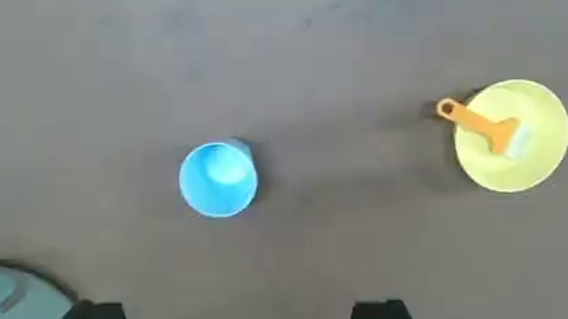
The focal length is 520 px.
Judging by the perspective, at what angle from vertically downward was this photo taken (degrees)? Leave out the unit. 13
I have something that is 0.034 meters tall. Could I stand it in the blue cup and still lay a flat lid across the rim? Yes
